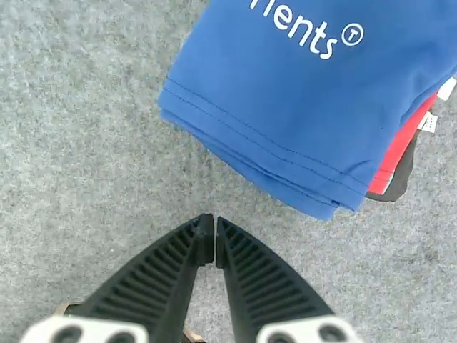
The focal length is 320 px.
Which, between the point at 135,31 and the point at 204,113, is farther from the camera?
the point at 135,31

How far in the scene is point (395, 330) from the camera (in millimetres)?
311

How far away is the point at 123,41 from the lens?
0.233 meters

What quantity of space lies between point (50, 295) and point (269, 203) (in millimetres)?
194

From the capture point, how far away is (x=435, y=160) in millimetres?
282

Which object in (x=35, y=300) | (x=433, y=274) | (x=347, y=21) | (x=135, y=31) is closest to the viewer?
(x=347, y=21)

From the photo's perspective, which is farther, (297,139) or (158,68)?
(158,68)

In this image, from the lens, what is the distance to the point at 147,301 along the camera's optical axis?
3.41 inches

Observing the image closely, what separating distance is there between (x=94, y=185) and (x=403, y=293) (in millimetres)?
291

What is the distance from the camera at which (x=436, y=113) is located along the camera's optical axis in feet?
0.898

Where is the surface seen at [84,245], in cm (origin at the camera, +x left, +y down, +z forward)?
(12.1, 5.9, 25.9)

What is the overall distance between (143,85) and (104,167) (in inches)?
2.74

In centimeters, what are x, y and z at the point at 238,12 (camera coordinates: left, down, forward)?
(-0.1, -9.1, 18.5)

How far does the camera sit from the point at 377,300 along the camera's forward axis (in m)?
0.301

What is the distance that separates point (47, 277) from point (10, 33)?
7.31 inches

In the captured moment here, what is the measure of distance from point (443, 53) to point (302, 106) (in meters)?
0.086

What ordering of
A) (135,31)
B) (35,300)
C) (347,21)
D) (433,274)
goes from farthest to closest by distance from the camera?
(433,274) > (35,300) > (135,31) > (347,21)

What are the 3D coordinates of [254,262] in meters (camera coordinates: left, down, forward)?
(-0.006, 0.029, 0.104)

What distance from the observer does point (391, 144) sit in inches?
8.68

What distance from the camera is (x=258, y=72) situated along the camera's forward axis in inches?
7.60

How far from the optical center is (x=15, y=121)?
0.235m

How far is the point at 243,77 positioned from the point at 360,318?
0.251 m
